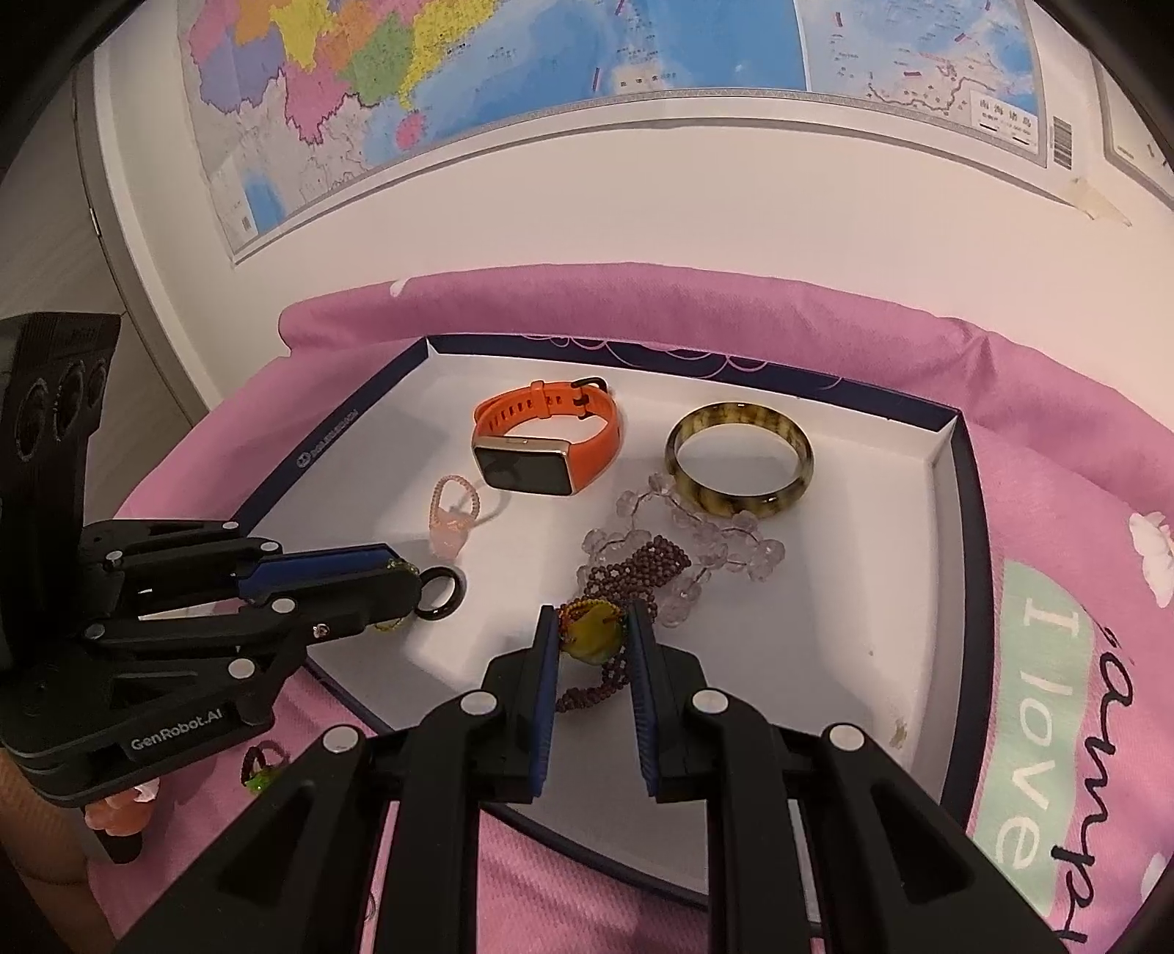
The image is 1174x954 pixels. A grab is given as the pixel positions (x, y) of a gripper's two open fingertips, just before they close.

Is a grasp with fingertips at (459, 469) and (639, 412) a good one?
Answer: Yes

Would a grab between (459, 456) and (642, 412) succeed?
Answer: Yes

